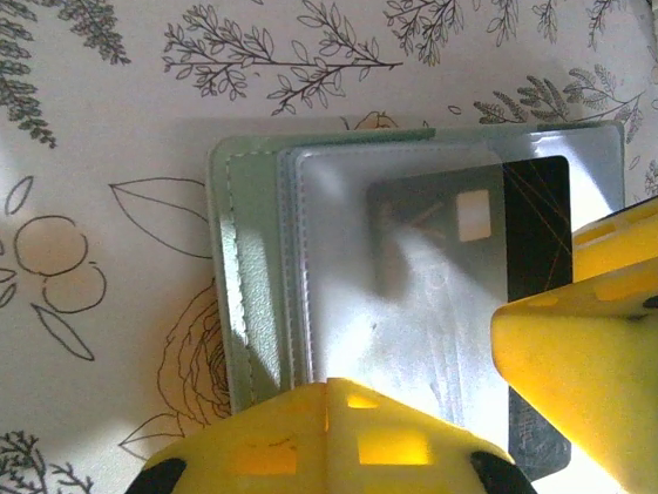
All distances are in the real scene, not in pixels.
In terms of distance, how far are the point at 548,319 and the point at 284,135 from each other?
61mm

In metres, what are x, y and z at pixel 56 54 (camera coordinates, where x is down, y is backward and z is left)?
(-0.032, -0.073, 0.045)

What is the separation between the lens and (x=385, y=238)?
98mm

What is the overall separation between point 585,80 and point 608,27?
0.093ft

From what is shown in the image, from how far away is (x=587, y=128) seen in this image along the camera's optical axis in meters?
0.133

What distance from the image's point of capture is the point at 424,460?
7.0 centimetres

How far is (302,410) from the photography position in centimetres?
7.8

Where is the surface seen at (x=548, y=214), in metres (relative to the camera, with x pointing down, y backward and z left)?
(-0.008, -0.112, -0.054)

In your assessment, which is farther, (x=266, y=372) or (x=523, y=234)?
(x=523, y=234)

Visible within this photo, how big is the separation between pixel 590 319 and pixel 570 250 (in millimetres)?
42

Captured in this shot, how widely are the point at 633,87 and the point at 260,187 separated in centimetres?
18.0

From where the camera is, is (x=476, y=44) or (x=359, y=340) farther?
(x=476, y=44)

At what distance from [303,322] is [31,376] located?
4.8 cm

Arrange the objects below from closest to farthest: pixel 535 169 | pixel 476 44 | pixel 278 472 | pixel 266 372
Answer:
pixel 278 472, pixel 266 372, pixel 535 169, pixel 476 44

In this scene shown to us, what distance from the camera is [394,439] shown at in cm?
7.3

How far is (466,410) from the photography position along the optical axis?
0.375 ft

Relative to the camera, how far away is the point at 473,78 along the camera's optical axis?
0.131 meters

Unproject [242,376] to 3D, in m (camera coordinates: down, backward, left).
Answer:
(0.025, -0.089, 0.017)

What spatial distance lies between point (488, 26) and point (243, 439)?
5.12 inches

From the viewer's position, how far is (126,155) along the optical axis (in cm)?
8.0

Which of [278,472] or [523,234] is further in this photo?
[523,234]

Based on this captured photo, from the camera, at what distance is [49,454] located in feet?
0.247

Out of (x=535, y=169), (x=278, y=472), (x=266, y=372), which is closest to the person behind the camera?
(x=278, y=472)
